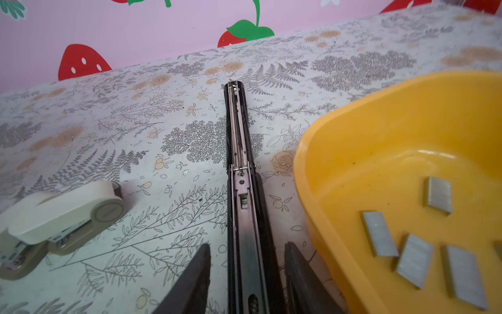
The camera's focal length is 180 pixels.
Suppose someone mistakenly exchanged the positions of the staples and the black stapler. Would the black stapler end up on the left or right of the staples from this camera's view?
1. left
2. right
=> 2. right
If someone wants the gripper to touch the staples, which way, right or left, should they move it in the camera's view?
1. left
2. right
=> 2. right
